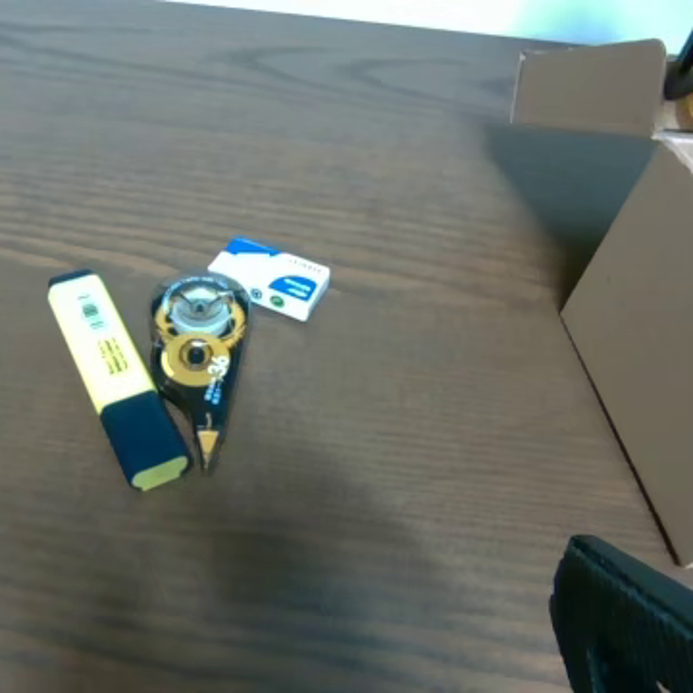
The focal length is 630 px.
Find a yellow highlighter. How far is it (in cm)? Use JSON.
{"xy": [149, 445], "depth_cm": 23.5}
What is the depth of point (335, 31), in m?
0.531
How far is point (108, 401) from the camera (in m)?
0.246
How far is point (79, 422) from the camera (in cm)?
25.6
